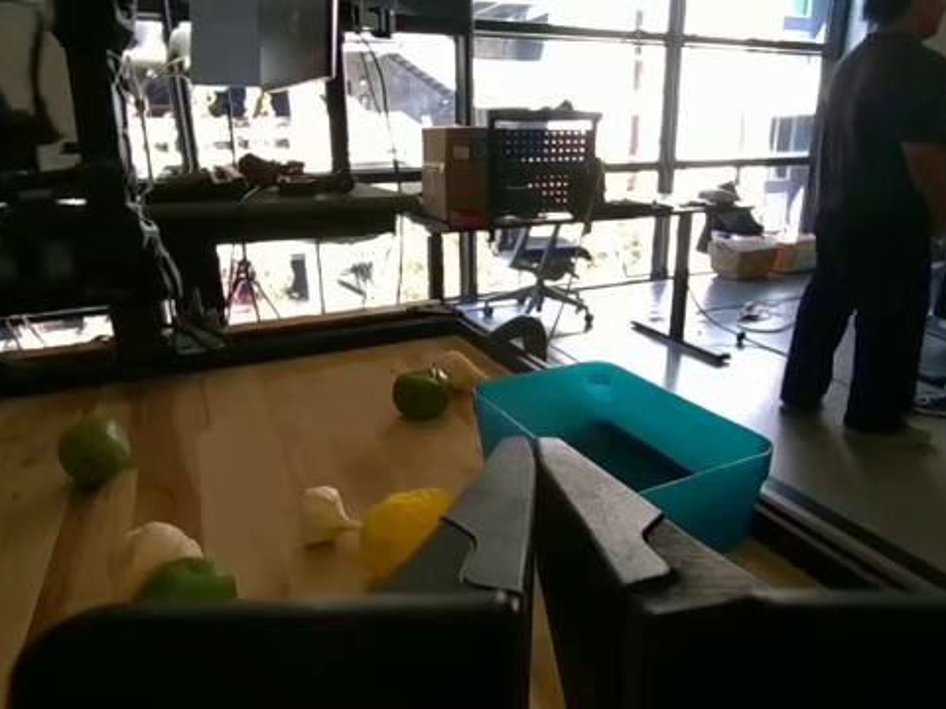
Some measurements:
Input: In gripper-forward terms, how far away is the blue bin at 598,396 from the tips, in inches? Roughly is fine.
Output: approx. 15 in
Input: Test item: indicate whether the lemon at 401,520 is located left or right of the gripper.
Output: left
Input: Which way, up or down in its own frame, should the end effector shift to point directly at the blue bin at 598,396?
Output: down
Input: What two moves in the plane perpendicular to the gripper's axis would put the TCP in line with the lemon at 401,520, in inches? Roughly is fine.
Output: left: 2 in, down: 6 in
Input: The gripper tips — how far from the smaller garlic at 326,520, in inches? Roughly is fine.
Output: approx. 12 in
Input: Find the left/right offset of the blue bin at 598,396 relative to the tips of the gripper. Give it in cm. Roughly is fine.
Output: right: 8 cm
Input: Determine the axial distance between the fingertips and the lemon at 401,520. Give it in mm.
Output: approx. 206 mm
